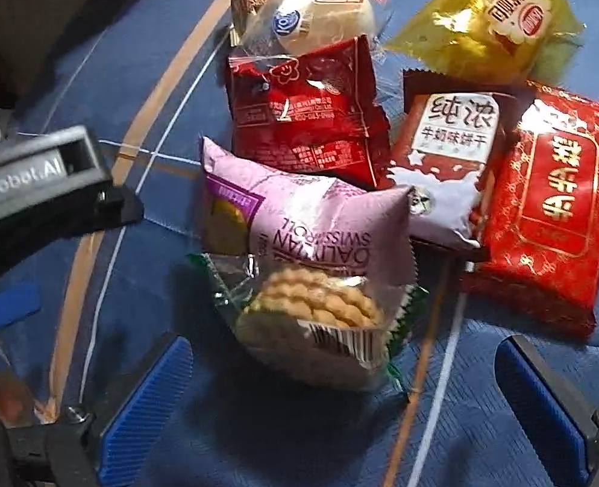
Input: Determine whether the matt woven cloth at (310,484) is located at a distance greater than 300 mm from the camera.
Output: no
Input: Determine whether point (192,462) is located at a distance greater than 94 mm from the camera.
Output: yes
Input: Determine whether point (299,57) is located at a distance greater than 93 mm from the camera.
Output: yes
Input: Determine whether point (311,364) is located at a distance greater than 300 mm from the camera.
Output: no
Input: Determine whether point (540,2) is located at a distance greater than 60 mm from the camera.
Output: yes
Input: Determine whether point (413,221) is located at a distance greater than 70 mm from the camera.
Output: yes
